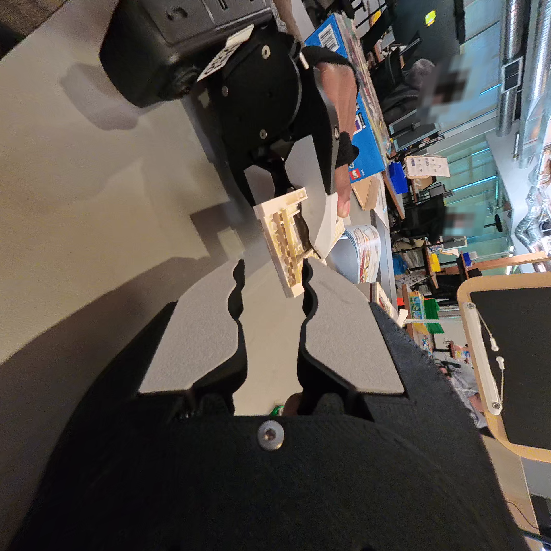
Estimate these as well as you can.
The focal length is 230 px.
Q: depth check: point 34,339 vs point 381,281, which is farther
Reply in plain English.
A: That would be point 381,281.
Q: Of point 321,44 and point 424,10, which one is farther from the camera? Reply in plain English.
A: I'd go with point 424,10.
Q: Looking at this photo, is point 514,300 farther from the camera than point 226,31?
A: Yep.
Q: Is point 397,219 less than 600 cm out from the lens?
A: Yep.
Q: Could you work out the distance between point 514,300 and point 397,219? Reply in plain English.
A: That's roughly 422.4 cm.
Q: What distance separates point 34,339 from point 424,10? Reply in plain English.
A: Looks like 607.2 cm.
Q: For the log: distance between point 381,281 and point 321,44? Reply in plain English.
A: Straight line: 48.4 cm.
